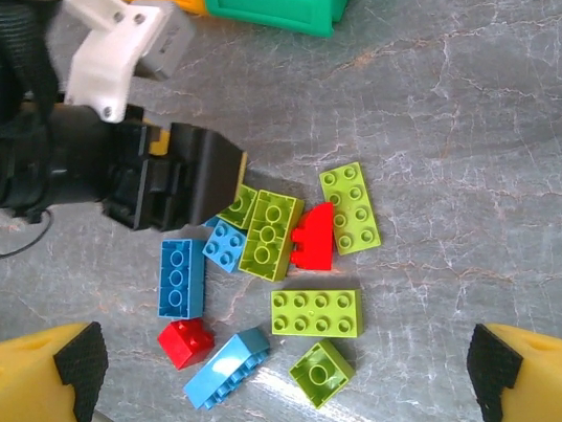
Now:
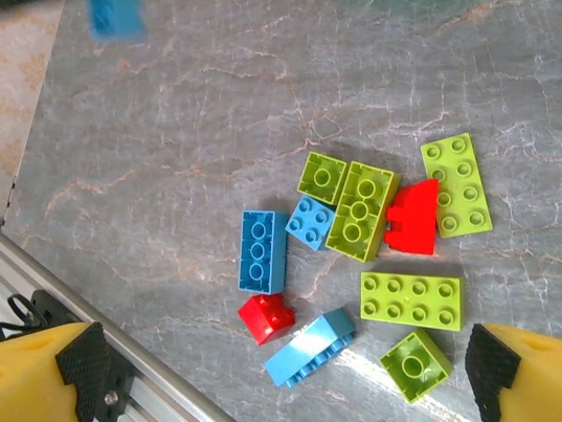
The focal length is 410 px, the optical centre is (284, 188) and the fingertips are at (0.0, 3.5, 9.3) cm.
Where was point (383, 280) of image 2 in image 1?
[290, 296]
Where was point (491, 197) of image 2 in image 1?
[379, 217]
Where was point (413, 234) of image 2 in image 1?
[312, 252]
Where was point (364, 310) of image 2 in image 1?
[275, 326]
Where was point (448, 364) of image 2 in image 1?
[350, 370]
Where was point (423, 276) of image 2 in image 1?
[324, 291]
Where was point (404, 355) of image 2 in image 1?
[311, 365]
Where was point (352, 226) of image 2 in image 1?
[262, 249]
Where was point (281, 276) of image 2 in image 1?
[199, 301]
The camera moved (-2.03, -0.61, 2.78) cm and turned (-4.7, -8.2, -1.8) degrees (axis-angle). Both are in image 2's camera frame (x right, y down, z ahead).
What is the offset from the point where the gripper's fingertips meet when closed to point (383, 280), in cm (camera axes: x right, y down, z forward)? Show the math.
In image 1: (290, 296)
Lens distortion: small
With the camera's turn undone = (290, 296) rotated by (4.7, 8.2, 1.8) degrees = (346, 263)
Shift in x = 346 − 383 = -37 px
Pixels from centre = 346 − 284 = 62 px
Depth = (focal length × move right − pixels from centre × move ahead) / shift = (410 × (-2.03) − 62 × 2.78) / (-37) = (-832.3 − 172.36) / (-37) = -1004.66 / (-37) = 27.2 cm
Right of the camera = (x − centre x) × depth / focal length = (383 − 284) × 27.2 / 410 = 6.6 cm
Down from the camera = (y − centre y) × depth / focal length = (280 − 188) × 27.2 / 410 = 6.1 cm
Offset = (right, down, depth) − fingertips = (6.6, 6.1, 27.2) − (0.0, 3.5, 9.3) = (6.6, 2.6, 17.9) cm
If I closed now, would that point be between the fingertips? no
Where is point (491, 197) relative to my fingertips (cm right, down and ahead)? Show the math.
In image 1: (379, 217)
Lens distortion: small
With the camera's turn undone = (379, 217) rotated by (4.7, 8.2, 1.8) degrees = (443, 188)
Shift in x = 443 − 491 = -48 px
Pixels from centre = 443 − 284 = 159 px
Depth = (focal length × move right − pixels from centre × move ahead) / shift = (410 × (-2.03) − 159 × 2.78) / (-48) = (-832.3 − 442.02) / (-48) = -1274.32 / (-48) = 26.5 cm
Right of the camera = (x − centre x) × depth / focal length = (491 − 284) × 26.5 / 410 = 13.4 cm
Down from the camera = (y − centre y) × depth / focal length = (197 − 188) × 26.5 / 410 = 0.6 cm
Offset = (right, down, depth) − fingertips = (13.4, 0.6, 26.5) − (0.0, 3.5, 9.3) = (13.4, -2.9, 17.2) cm
If I closed now, would that point be between the fingertips? no
